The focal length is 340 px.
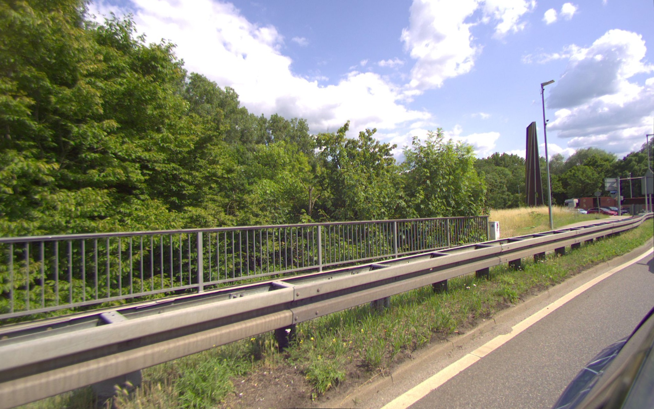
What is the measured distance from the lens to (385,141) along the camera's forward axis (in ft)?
51.3

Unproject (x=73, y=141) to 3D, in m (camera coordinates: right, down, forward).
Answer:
(-5.04, -1.14, 6.83)

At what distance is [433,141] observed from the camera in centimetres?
1125

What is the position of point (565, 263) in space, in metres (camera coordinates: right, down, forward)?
(4.94, 1.23, 6.87)

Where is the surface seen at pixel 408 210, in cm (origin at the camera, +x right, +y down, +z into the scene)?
(251, 28, 991)

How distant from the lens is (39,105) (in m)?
5.99

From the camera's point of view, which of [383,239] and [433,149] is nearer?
[383,239]

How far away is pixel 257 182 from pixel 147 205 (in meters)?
5.59

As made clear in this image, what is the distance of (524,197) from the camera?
46916 mm

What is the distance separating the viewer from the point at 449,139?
11196 mm

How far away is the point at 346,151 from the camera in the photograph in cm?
1596

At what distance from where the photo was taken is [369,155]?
14968 mm

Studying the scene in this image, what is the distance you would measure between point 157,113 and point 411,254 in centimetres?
813

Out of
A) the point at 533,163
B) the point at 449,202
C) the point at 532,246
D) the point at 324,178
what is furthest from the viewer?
the point at 533,163

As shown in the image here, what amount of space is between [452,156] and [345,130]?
19.8 feet

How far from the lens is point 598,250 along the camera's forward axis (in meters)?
8.89

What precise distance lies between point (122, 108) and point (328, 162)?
356 inches

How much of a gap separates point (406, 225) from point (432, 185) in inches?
61.2

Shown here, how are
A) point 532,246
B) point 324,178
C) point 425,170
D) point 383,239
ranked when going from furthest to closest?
point 324,178 → point 425,170 → point 383,239 → point 532,246

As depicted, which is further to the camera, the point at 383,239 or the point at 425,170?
the point at 425,170

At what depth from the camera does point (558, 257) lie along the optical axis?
750 centimetres

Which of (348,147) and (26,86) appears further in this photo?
(348,147)

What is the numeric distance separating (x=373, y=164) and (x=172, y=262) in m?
9.58
